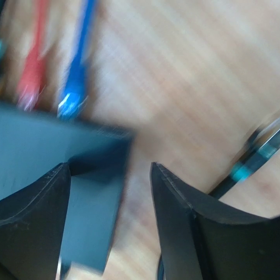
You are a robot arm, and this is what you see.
From the tips of the fingers, how far is it to the blue plug at pixel x=71, y=99, in inches? Answer in a sentence.
It measures 1.9in.

